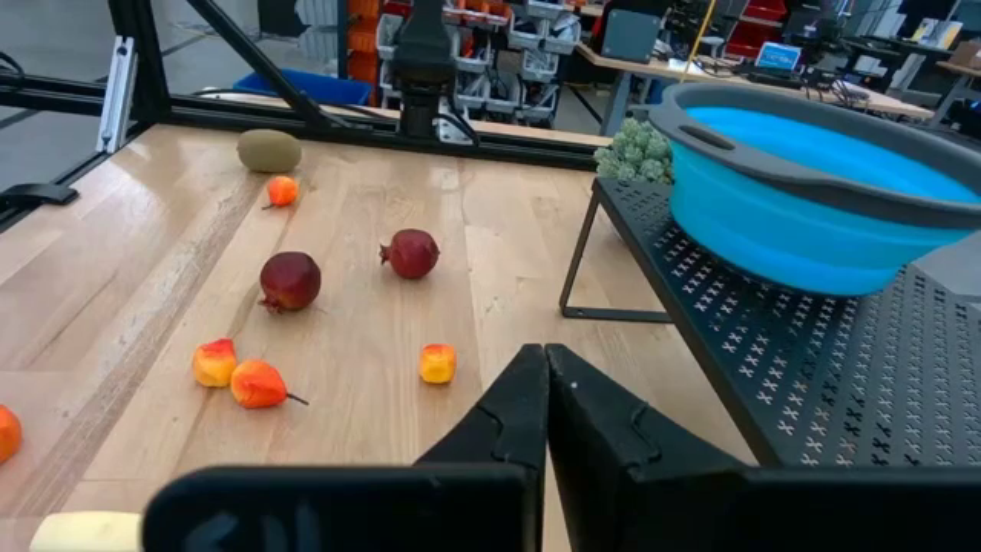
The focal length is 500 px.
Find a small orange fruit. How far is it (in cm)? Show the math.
Position in the image: (11, 436)
Edges: (11, 411), (11, 456)
Size in the image = 456 - 411 = 45 px
Actual size ~ 2.4 cm
Depth = focal length * actual size / size in the image = 500 * 2.4 / 45 = 26.7 cm
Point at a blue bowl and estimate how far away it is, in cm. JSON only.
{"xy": [822, 193], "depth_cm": 23.0}
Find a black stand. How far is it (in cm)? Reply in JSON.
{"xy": [618, 315], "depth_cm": 48.4}
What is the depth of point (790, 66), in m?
2.48
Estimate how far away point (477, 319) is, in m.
0.45
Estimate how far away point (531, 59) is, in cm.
222.8
